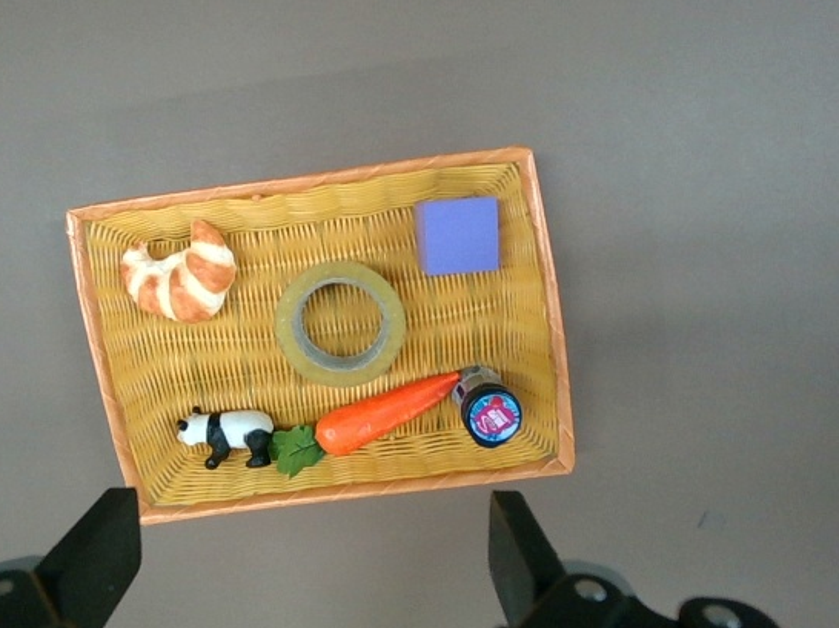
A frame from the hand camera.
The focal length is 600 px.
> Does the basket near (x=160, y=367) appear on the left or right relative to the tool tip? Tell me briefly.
Pretty sure it's left.
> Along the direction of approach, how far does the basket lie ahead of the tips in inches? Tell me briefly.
Approx. 15.8 inches.
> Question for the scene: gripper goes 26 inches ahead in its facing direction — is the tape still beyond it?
no
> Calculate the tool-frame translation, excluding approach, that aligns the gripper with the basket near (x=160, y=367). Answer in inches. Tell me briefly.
The gripper should go 6.8 inches left and 1.4 inches down.
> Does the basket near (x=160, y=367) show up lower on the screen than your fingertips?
No.
